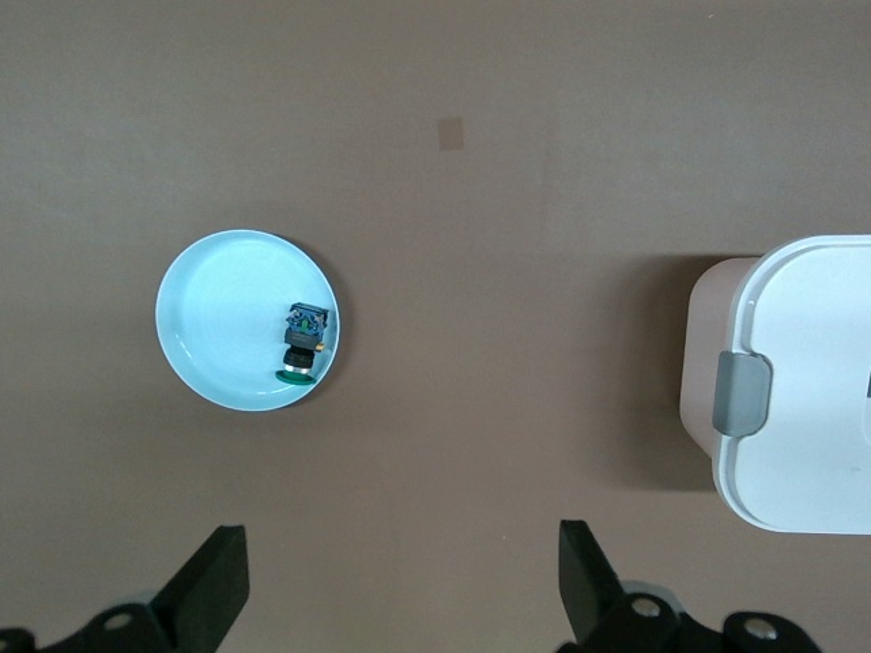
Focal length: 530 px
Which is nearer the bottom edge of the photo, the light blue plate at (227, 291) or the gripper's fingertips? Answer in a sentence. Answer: The gripper's fingertips are closer to the bottom edge than the light blue plate at (227, 291).
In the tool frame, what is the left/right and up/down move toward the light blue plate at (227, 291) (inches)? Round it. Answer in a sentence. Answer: Aligning the claw with the light blue plate at (227, 291) in the gripper's own frame takes 8 in left and 3 in up.
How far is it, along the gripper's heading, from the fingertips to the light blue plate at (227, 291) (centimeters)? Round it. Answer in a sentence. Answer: Projected onto the approach axis, the distance from the fingertips to the light blue plate at (227, 291) comes to 38 cm.
